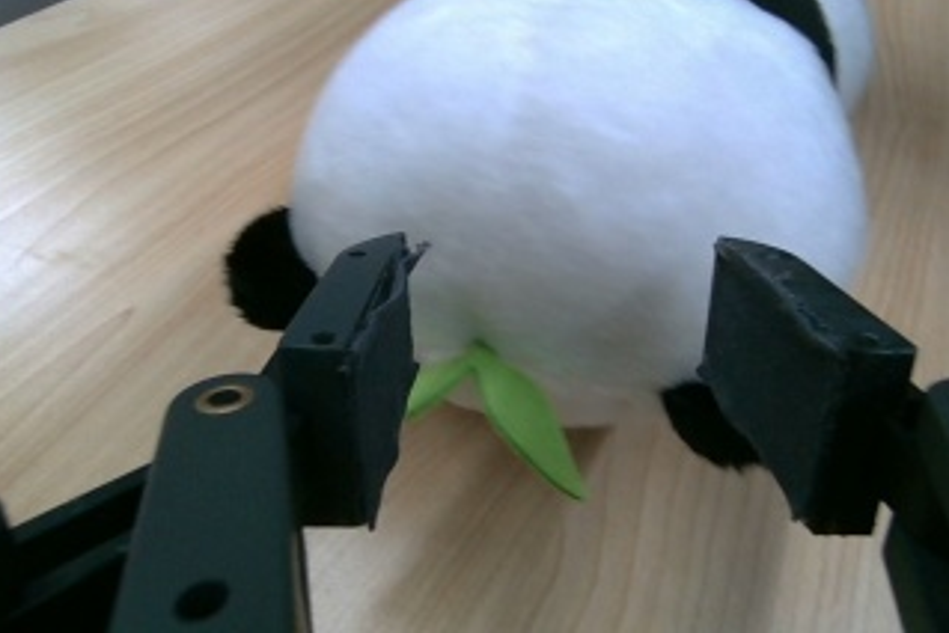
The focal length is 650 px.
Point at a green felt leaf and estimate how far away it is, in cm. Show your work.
Position in the image: (516, 402)
Edges: (509, 443), (549, 403)
Span in the image = √((549 - 509)² + (443 - 403)²) = 57 px
Actual span ≈ 1.4 cm
Depth = focal length × actual span / span in the image = 650 × 1.4 / 57 = 16.0 cm
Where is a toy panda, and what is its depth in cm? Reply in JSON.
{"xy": [581, 114], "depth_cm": 13.4}
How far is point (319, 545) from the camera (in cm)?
16.7
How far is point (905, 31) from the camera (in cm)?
40.7
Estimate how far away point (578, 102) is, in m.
0.134
